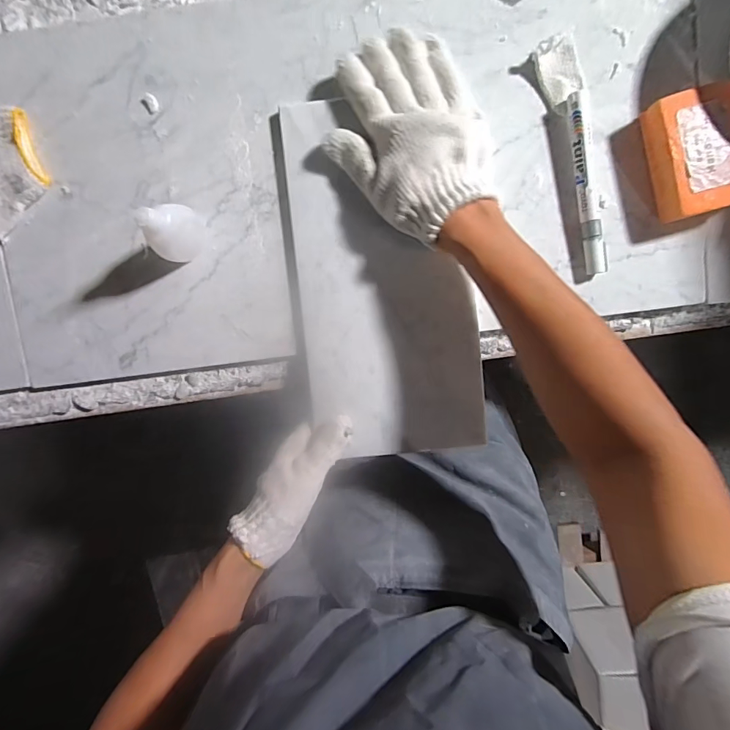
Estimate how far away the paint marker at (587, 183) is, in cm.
34.9
